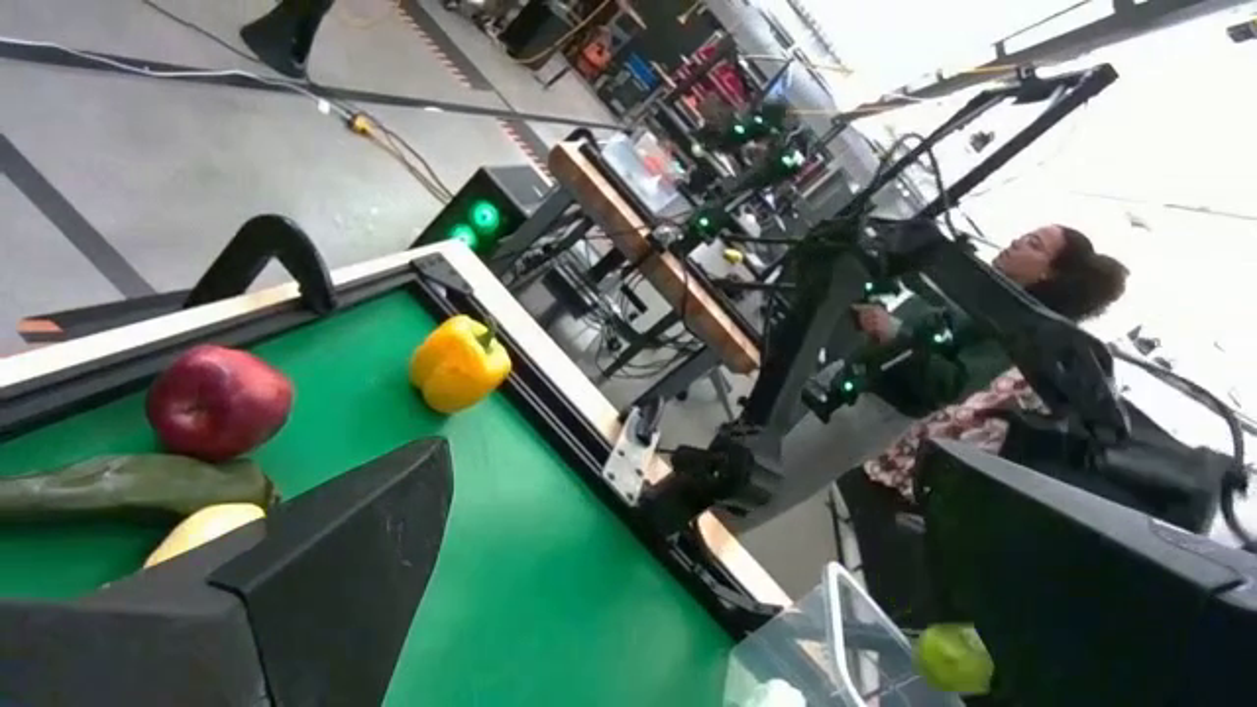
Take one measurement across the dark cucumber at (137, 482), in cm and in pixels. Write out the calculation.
Real size ≈ 3.0 cm
Edges: (136, 454), (138, 511)
Apparent size = √((138 - 136)² + (511 - 454)²) = 57 px
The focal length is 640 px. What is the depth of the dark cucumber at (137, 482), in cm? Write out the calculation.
Depth = focal length × real size / apparent size = 640 × 3.0 / 57 = 33.7 cm
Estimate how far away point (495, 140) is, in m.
3.94
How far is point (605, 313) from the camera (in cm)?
284.1
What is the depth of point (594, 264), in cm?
304.5
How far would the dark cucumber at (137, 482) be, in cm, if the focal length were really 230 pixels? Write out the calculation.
Depth = focal length × real size / apparent size = 230 × 3.0 / 57 = 12.1 cm
